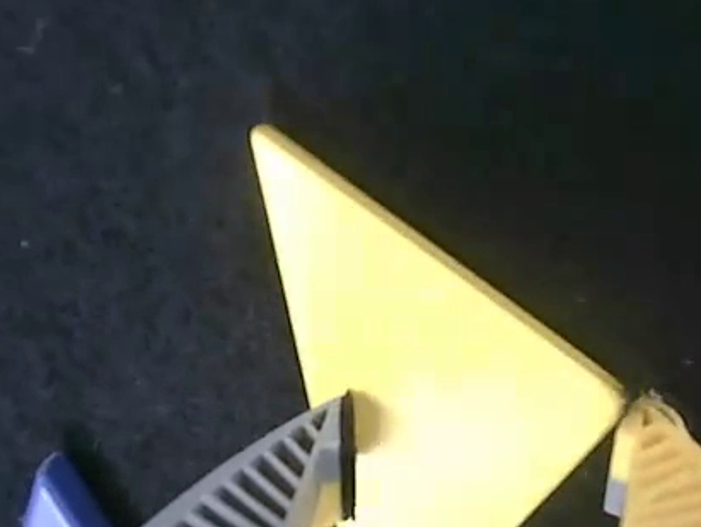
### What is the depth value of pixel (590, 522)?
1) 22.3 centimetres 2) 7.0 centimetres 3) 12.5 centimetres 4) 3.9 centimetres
3

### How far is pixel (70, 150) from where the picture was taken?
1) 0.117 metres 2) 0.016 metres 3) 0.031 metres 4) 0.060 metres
1

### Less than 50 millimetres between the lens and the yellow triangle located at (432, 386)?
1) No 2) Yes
1

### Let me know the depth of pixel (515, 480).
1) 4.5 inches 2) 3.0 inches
1

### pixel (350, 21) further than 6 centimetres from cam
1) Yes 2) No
1

